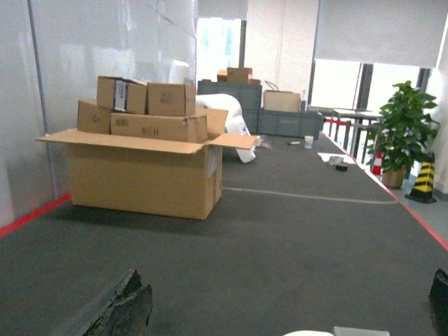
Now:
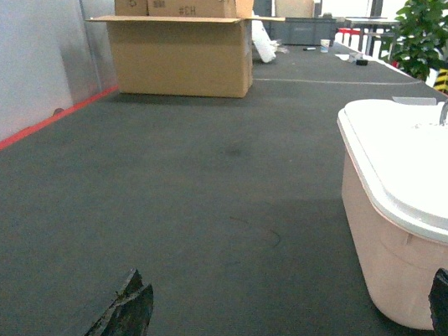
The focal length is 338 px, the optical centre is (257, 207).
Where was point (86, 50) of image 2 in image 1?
[43, 159]
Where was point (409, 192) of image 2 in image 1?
out of view
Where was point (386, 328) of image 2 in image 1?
out of view
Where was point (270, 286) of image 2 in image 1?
out of view
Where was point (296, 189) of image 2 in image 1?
out of view
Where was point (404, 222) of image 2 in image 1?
out of view
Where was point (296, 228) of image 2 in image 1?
out of view
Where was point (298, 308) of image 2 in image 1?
out of view
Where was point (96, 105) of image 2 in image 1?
[38, 223]
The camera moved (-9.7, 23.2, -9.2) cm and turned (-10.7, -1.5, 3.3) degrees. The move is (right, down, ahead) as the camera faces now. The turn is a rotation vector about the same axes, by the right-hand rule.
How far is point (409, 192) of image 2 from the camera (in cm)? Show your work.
Match in image 1: out of view, so can't triangulate
Estimated depth ≈ 27.3 cm
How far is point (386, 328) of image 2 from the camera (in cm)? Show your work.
Match in image 1: out of view, so can't triangulate
Estimated depth ≈ 34.9 cm
